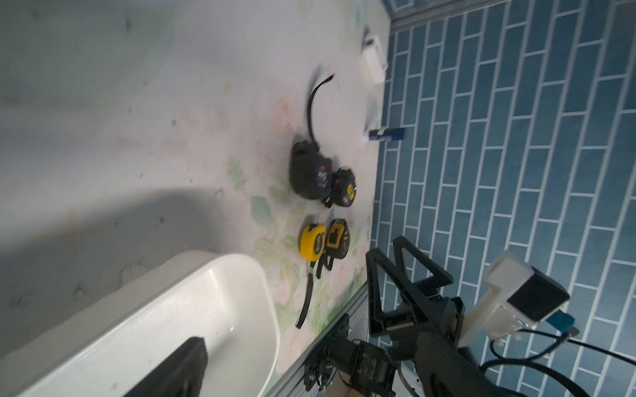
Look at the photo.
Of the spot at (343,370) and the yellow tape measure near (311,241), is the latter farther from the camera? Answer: no
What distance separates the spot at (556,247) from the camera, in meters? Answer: 0.515 m
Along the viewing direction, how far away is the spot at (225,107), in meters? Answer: 0.226 m
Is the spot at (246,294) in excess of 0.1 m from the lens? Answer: yes
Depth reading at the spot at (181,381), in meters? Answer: 0.074 m
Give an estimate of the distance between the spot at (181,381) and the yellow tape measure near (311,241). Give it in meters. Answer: 0.294 m
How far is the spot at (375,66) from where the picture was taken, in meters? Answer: 0.502 m
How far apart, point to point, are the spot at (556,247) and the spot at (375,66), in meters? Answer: 0.574 m
